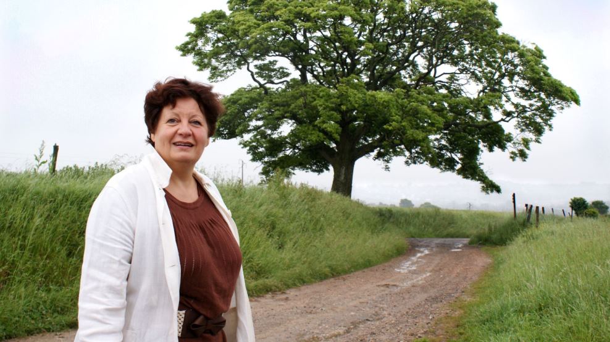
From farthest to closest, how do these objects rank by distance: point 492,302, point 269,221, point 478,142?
point 478,142 > point 269,221 > point 492,302

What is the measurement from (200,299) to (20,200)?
6.97m

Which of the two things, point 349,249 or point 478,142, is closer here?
point 349,249

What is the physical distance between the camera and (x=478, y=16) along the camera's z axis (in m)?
23.6

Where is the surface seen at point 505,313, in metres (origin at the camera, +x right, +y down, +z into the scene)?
(2.54, 1.80, 6.46)

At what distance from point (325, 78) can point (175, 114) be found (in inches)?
879

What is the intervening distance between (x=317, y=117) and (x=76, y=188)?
50.2ft

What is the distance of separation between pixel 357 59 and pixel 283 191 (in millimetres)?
12124

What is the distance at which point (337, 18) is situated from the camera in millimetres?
21984

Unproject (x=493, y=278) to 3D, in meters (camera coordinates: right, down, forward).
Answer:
(4.05, 2.31, 10.98)

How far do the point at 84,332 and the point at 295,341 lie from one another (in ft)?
15.7

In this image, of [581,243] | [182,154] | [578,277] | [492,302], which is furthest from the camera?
[581,243]

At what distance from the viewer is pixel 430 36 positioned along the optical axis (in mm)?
24906

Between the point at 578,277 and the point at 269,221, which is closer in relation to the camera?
the point at 578,277

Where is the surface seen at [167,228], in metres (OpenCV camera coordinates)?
(-0.58, 0.24, 2.16)

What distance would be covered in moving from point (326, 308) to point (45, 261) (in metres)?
4.40

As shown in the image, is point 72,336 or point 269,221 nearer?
point 72,336

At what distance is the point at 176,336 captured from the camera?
6.99 ft

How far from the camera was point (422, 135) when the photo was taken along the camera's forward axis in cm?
2145

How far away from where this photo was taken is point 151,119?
2.51 m

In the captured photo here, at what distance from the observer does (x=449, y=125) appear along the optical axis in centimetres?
2588

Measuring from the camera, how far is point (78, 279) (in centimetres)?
779

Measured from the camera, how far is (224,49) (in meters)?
23.5
